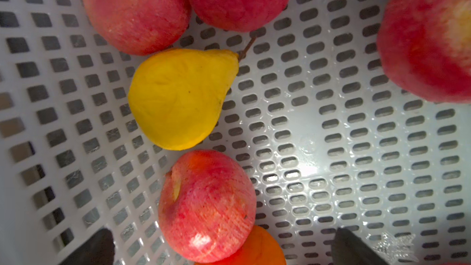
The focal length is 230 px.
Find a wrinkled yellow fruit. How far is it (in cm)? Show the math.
Position in the image: (182, 81)
Edges: (156, 144), (195, 50)
Apparent span = √((195 - 156)² + (144 - 50)²) = 102 px
Actual span ≈ 5.0 cm
Depth = focal length × actual span / apparent span = 230 × 5.0 / 102 = 11.3 cm
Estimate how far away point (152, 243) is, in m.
0.14
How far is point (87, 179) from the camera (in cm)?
11.6
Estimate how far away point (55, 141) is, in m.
0.11
